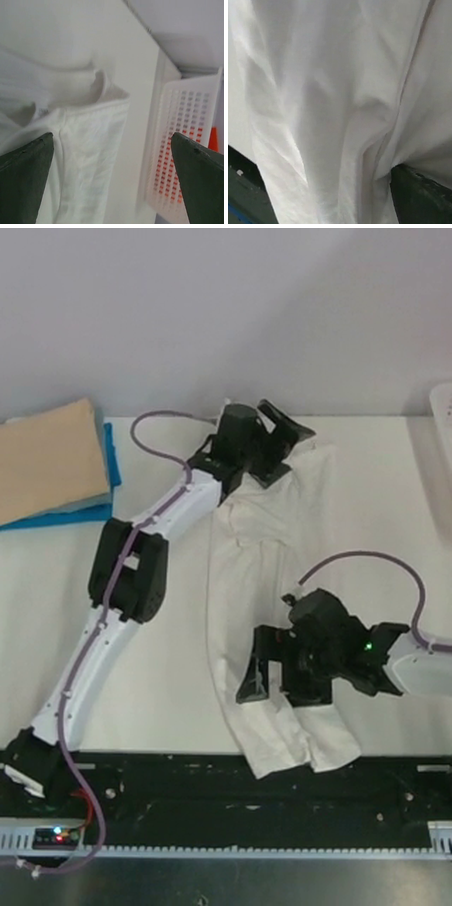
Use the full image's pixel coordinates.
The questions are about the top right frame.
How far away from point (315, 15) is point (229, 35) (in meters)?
0.072

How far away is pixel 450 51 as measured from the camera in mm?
119

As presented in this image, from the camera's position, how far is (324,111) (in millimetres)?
145

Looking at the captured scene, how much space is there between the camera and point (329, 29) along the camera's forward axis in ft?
0.436

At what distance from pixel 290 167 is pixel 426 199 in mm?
94

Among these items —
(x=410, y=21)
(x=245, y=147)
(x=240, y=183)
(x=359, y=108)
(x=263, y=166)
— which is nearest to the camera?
(x=410, y=21)

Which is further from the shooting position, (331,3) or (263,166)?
(263,166)

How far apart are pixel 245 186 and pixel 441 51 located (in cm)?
19.2

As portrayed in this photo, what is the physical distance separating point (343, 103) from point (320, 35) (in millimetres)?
31

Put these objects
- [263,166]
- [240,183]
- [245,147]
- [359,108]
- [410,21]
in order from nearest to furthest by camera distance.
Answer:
1. [410,21]
2. [359,108]
3. [263,166]
4. [245,147]
5. [240,183]

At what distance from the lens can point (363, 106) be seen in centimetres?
13.8

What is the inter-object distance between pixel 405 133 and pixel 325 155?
39 mm

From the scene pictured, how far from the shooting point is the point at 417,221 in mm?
119

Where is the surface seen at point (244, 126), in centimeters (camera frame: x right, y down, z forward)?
(-6.7, 1.0, 21.6)

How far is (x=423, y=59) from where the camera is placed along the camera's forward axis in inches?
4.85

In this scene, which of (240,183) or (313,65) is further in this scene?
(240,183)

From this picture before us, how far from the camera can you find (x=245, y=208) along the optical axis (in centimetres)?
27.0

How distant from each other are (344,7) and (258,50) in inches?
2.22

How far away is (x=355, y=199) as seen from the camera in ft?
0.474

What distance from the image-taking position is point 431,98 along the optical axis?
5.07 inches

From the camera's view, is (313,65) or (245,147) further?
(245,147)

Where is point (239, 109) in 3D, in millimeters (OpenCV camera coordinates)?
(-69, -2, 210)

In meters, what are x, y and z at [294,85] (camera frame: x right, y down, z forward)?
(-0.022, -0.012, 0.148)
